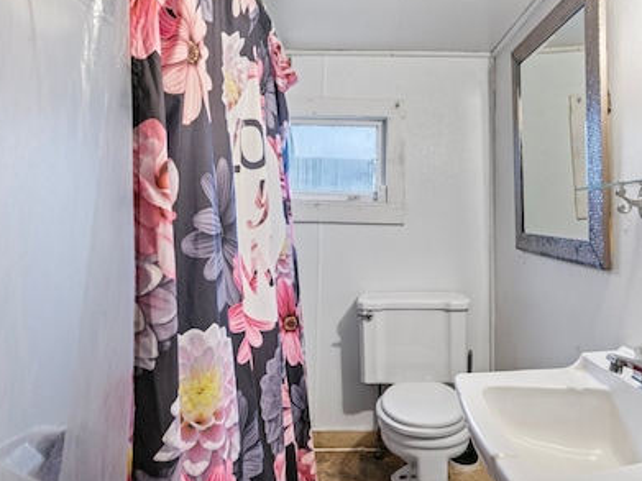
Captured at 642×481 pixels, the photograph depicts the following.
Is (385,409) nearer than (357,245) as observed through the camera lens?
Yes

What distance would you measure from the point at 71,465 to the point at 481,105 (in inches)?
82.3

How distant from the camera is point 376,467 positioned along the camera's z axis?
6.41 feet

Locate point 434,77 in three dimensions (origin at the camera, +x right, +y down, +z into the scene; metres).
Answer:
(0.59, -0.85, 2.03)

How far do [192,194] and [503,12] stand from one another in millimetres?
1558

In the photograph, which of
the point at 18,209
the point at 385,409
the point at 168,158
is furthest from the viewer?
the point at 385,409

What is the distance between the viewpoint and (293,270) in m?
1.63

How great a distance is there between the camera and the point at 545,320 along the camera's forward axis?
1535 mm

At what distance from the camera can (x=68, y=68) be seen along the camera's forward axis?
55 centimetres

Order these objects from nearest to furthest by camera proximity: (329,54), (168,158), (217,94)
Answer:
(168,158) < (217,94) < (329,54)

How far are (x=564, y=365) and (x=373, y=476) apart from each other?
0.98m

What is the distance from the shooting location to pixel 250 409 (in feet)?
3.53

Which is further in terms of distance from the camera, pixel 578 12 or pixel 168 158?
pixel 578 12

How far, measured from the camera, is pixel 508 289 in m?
1.89

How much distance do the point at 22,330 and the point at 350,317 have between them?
1.69m

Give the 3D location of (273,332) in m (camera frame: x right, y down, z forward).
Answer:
(-0.13, 0.26, 1.22)

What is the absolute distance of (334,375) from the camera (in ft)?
7.06

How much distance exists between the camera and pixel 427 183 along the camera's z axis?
207 cm

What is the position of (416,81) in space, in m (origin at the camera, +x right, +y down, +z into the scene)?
(0.50, -0.83, 2.05)

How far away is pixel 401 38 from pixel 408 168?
2.08ft

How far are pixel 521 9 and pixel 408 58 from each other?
0.60m

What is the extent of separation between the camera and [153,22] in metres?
0.68
